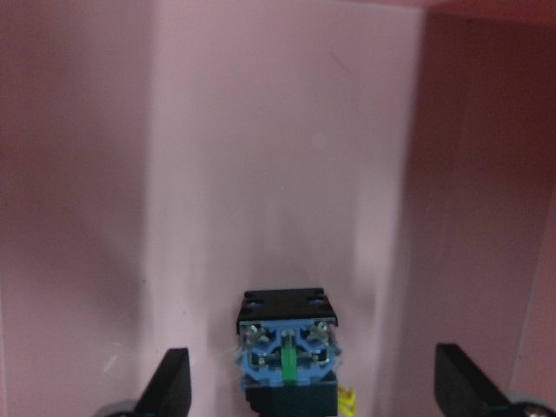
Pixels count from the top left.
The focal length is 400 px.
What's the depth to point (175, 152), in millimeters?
~152mm.
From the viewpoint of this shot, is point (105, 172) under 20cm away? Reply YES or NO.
YES.
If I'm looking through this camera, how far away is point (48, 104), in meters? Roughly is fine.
~0.15m.
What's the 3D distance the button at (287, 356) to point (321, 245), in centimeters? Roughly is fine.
~5cm.
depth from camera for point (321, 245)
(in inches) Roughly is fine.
~6in.
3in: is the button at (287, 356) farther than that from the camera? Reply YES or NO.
YES.
